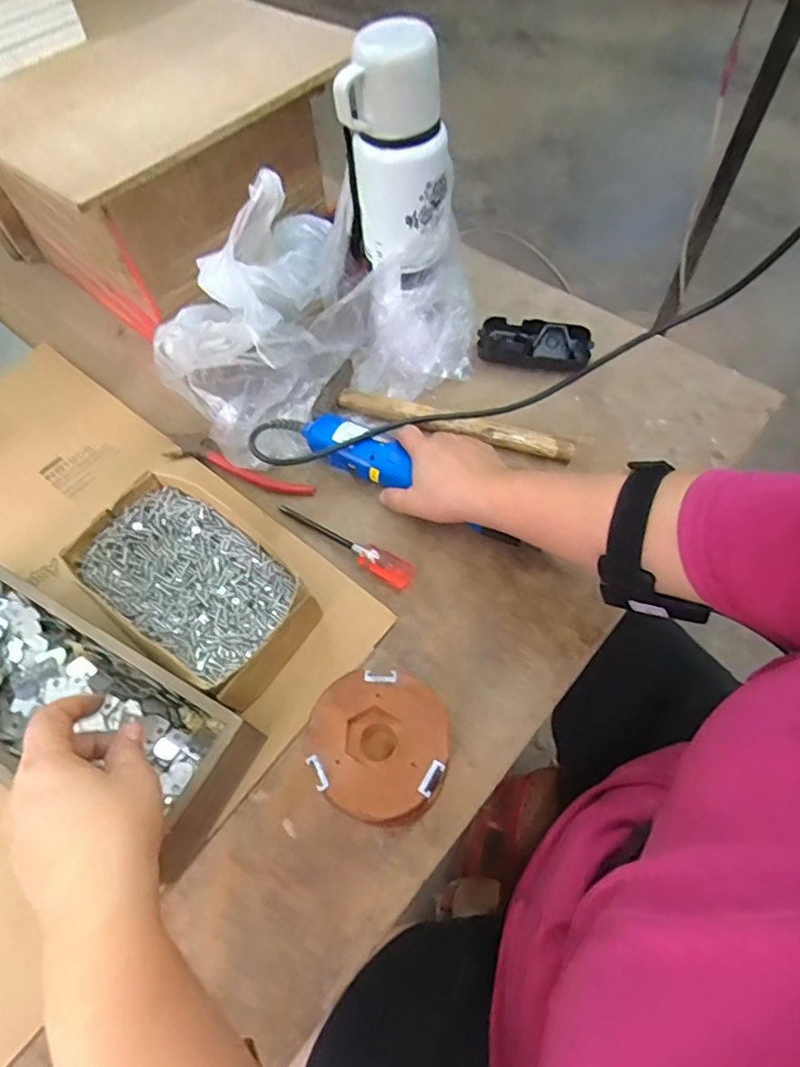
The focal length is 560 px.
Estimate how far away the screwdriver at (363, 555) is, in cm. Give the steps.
Edge pixels: (282, 505), (411, 582)
True size parallel to the image plane ≈ 12.6 cm
Apparent size = √((411 - 282)² + (582 - 505)²) = 150 px
Depth = focal length · true size / apparent size = 560 · 12.6 / 150 = 47.0 cm
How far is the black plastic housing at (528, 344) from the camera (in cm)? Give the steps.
Edge pixels: (477, 338), (592, 351)
True size parallel to the image plane ≈ 11.6 cm
Apparent size = √((592 - 477)² + (351 - 338)²) = 116 px
Depth = focal length · true size / apparent size = 560 · 11.6 / 116 = 56.0 cm
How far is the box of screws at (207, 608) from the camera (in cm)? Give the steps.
Edge pixels: (95, 518), (277, 675)
True size parallel to the image plane ≈ 18.3 cm
Apparent size = √((277 - 95)² + (675 - 518)²) = 240 px
Depth = focal length · true size / apparent size = 560 · 18.3 / 240 = 42.7 cm
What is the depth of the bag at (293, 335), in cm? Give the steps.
Edge pixels: (156, 329), (475, 329)
True size parallel to the image plane ≈ 29.6 cm
Apparent size = 475 - 156 = 319 px
Depth = focal length · true size / apparent size = 560 · 29.6 / 319 = 52.0 cm
